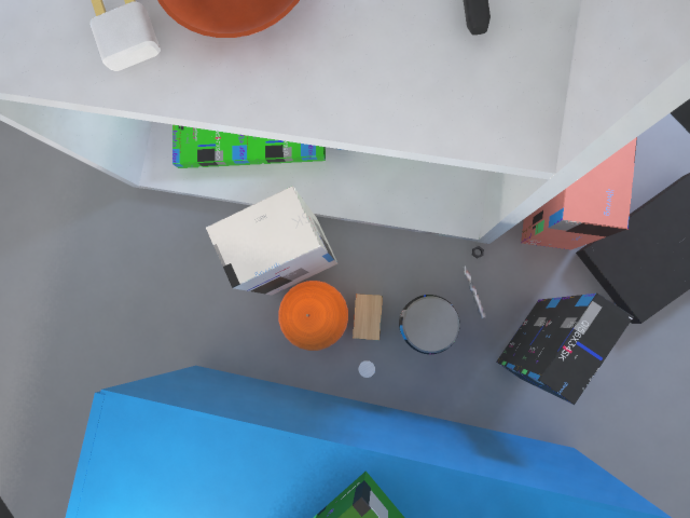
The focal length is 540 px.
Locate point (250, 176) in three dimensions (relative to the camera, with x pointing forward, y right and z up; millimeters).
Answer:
(678, -118, 104)

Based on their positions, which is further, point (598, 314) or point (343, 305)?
point (343, 305)

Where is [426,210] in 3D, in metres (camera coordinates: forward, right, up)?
(0.655, 0.099, 0.058)

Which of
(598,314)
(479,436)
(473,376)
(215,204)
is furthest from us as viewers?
(215,204)

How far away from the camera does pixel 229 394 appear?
21.16 inches

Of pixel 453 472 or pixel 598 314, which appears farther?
pixel 598 314

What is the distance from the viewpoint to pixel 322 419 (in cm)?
51.0

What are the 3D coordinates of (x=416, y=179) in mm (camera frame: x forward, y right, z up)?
(660, 88, 97)

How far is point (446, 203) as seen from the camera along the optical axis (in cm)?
65.4

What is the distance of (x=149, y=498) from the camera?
0.440 metres

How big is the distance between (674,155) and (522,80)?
411 millimetres

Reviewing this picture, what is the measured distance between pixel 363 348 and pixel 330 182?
8.16 inches

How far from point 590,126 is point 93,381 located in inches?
25.14

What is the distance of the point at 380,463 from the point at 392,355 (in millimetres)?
234

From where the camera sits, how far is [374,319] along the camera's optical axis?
635 mm

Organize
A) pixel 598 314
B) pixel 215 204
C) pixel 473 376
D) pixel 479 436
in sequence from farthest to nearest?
pixel 215 204
pixel 473 376
pixel 479 436
pixel 598 314

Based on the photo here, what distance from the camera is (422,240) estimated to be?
2.189ft

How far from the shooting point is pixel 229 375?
0.652 m

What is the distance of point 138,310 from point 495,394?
454mm

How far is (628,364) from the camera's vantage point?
632 mm

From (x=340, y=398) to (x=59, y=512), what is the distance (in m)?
0.379

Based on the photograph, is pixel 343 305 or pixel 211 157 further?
pixel 211 157

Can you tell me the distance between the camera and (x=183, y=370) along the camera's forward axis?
0.620 meters
